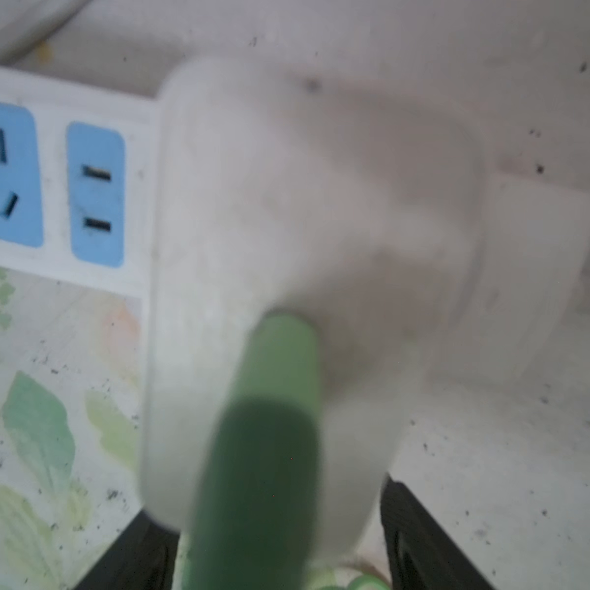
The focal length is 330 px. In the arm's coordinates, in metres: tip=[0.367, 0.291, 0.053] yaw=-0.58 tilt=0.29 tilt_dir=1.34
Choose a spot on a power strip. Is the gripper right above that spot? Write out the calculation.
Power strip: pixel (20, 156)
Spot straight below the gripper: (294, 423)
Error right in the image ≈ -0.078 m
Error up in the image ≈ 0.089 m
Image right, in the arm's axes = (cos(yaw), sin(yaw)) = (cos(-0.58), sin(-0.58)) = (0.836, -0.548)
Image up, in the arm's axes = (-sin(yaw), cos(yaw)) = (0.548, 0.836)
Move = error right × image right + error up × image up = -0.078 × (0.836, -0.548) + 0.089 × (0.548, 0.836) = (-0.016, 0.117) m
New position = tip + move = (0.367, 0.291) + (-0.016, 0.117) = (0.351, 0.408) m
Distance to move = √((-0.016)² + 0.117²) = 0.118 m
Lined up (within 0.02 m)? 0.118 ≥ 0.02, so no
